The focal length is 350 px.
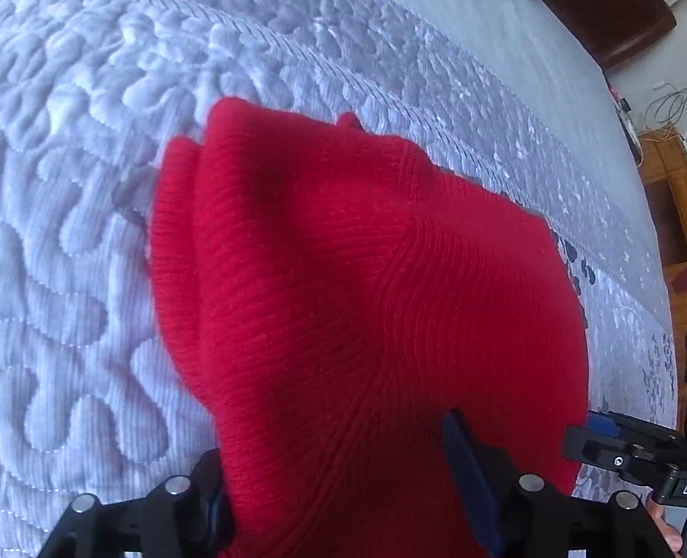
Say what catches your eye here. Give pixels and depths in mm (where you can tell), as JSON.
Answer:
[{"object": "red knitted garment", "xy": [356, 279], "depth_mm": 123}, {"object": "quilted bedspread", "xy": [44, 279]}]

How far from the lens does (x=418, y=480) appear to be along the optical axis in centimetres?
11.0

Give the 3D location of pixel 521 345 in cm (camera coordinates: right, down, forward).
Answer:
(8.7, 3.0, 15.2)

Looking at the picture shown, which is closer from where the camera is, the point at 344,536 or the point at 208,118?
the point at 344,536

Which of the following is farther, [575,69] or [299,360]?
[575,69]

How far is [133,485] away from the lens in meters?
0.09

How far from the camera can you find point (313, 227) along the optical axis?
12.3 centimetres

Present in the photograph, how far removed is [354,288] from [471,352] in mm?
59

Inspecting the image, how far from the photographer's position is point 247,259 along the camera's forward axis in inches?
4.05

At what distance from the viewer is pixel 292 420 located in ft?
0.31

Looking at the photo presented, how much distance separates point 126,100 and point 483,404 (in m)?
0.20

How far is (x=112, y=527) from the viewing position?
5.3 centimetres

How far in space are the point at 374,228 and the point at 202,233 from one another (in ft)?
0.21

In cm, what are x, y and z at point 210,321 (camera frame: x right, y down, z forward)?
(-4.0, 1.2, 9.9)

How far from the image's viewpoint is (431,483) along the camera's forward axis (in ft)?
0.37

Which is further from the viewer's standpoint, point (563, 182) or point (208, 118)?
point (563, 182)

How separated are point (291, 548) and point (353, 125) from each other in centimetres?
19.6

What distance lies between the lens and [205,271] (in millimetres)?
103
